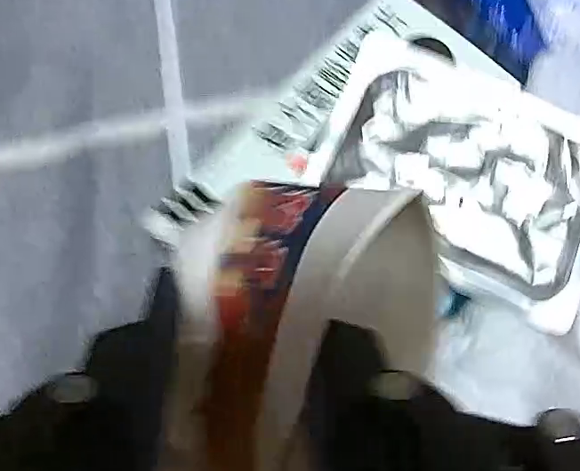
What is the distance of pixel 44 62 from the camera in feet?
0.664

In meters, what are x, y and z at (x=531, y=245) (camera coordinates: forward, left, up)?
(0.154, -0.073, -0.005)

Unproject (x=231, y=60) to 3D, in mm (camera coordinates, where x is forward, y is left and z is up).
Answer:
(207, 22, 68)

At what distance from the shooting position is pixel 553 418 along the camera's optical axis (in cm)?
7.7

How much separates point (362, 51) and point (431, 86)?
2.8cm

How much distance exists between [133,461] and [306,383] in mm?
35

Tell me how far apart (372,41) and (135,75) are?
0.093 m

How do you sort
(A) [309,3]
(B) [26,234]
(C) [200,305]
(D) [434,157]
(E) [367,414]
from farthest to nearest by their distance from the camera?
(A) [309,3]
(B) [26,234]
(D) [434,157]
(C) [200,305]
(E) [367,414]

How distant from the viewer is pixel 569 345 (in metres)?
0.166

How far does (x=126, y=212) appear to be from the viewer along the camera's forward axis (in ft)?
0.617

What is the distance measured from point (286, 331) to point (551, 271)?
0.321 feet

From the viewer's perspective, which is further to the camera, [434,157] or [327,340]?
[434,157]

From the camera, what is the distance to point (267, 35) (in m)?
0.210

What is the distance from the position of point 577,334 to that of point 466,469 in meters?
0.126

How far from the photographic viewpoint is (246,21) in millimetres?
212

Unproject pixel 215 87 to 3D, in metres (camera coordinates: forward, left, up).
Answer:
(0.203, 0.028, 0.057)

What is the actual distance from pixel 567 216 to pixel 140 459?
0.143 m

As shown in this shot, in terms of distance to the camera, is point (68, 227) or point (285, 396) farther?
point (68, 227)

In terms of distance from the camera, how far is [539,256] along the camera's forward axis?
15.4 centimetres

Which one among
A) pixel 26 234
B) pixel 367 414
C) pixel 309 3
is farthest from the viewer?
pixel 309 3

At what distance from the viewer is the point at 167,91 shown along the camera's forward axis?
201 millimetres

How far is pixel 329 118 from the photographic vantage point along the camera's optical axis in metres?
0.175

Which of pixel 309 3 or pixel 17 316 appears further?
pixel 309 3
